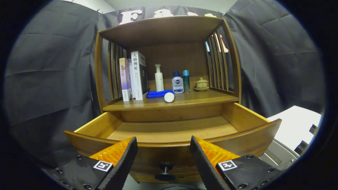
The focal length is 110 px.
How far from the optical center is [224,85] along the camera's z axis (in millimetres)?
522

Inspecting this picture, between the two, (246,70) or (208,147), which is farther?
(246,70)

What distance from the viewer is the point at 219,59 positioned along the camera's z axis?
19.41 inches

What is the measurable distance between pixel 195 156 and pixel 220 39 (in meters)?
0.55

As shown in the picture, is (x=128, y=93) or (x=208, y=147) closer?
(x=208, y=147)

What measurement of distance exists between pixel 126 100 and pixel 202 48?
613 mm

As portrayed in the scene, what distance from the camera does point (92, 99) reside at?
0.83 metres

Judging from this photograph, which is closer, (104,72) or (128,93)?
(128,93)

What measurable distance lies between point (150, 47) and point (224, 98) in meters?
0.59

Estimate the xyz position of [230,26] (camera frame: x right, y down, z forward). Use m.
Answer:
(0.928, -1.158, 1.105)

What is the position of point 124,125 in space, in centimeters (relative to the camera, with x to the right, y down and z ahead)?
(-20.4, 16.4, 45.8)

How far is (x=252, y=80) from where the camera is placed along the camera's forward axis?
86.2 centimetres

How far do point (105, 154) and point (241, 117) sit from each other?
37.5 centimetres

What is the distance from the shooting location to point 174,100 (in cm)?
45.8

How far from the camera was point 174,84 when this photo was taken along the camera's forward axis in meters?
0.60

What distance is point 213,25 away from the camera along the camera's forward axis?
39.7cm

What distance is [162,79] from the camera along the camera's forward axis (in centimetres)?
61.5
